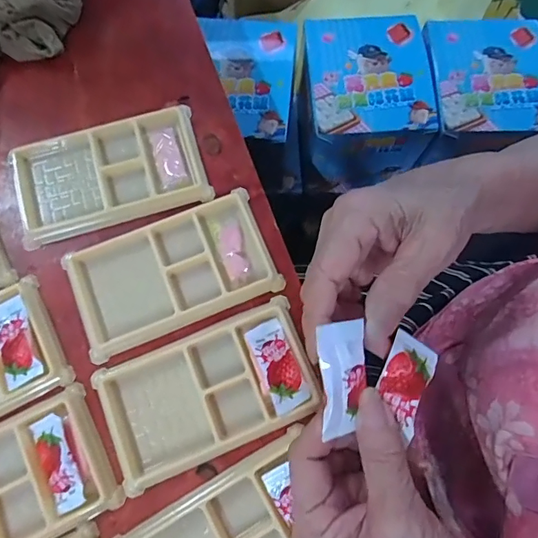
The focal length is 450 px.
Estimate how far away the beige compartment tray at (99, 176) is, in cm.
33.2
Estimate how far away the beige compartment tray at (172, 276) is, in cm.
31.3
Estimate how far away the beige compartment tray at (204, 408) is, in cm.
29.6
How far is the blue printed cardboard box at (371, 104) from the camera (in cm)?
60.1
